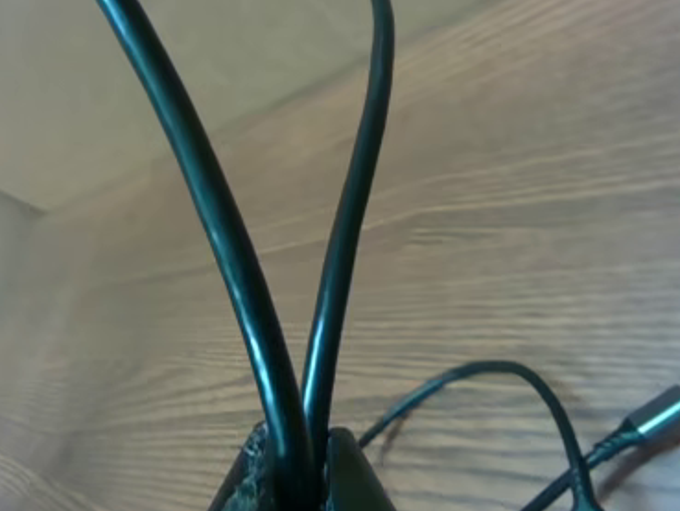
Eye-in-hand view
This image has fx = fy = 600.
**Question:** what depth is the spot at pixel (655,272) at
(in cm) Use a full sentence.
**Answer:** The spot at pixel (655,272) lies at roughly 24.5 cm from the camera.

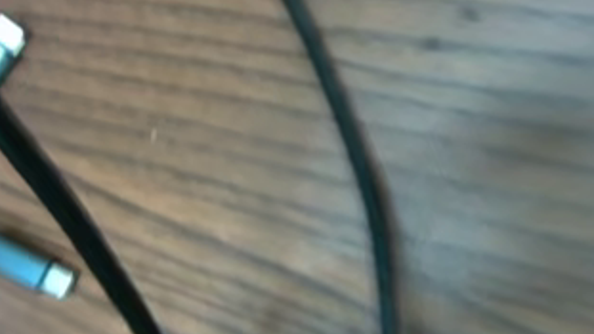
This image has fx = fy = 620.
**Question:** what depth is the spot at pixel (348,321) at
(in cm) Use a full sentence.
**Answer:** The spot at pixel (348,321) lies at roughly 16.1 cm from the camera.

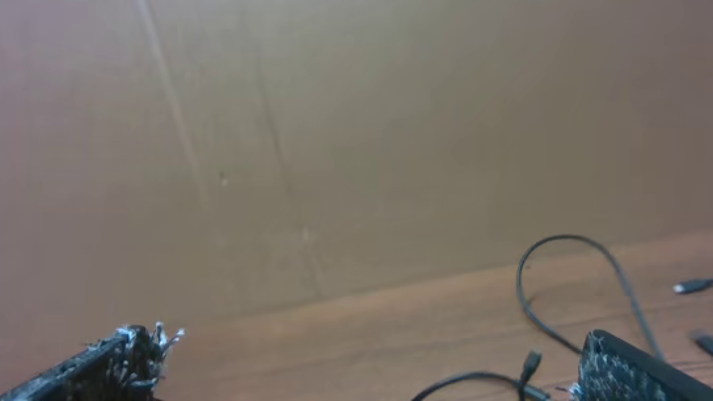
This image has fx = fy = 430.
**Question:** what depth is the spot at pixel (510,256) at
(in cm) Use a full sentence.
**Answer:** The spot at pixel (510,256) lies at roughly 63.8 cm from the camera.

